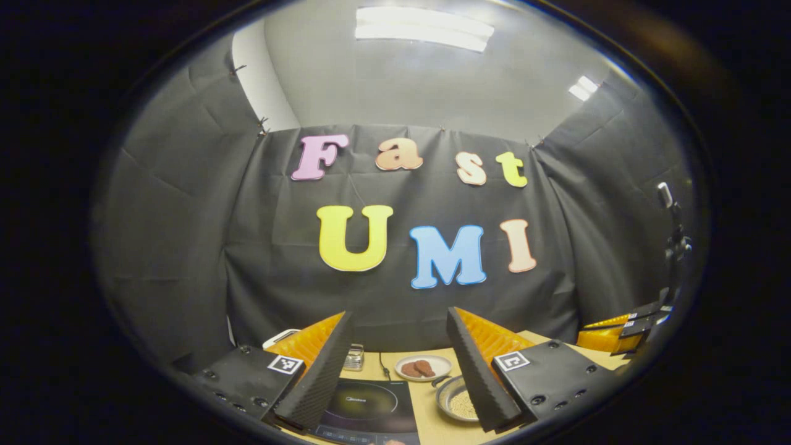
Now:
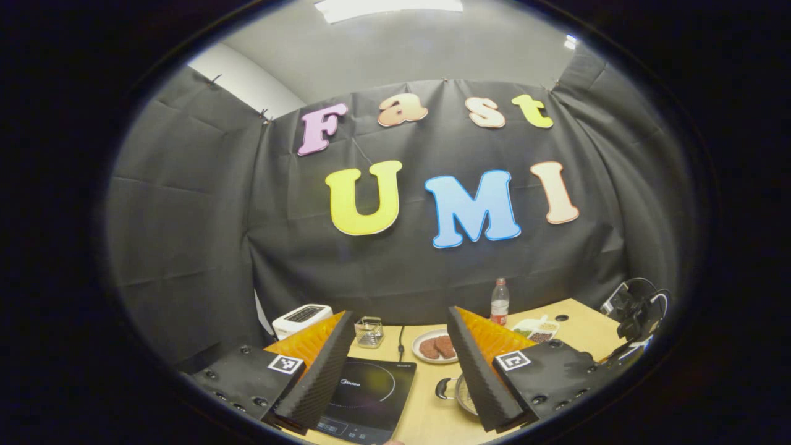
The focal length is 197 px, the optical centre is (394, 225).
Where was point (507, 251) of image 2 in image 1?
[473, 293]
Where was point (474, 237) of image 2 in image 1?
[447, 281]
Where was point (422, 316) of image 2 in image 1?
[398, 344]
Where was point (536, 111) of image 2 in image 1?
[515, 170]
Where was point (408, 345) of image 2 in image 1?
[391, 367]
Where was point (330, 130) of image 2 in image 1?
[328, 160]
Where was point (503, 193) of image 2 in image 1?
[475, 246]
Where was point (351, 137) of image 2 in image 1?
[347, 173]
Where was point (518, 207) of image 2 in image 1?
[485, 258]
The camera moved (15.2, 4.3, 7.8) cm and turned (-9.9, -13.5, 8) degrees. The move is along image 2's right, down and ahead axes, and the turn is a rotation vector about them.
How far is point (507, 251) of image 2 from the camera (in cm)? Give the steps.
In image 1: (473, 293)
Lens distortion: too large to triangulate
Estimated depth ≈ 66.7 cm
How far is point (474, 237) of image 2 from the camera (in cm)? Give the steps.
In image 1: (447, 281)
Lens distortion: too large to triangulate
Estimated depth ≈ 70.8 cm
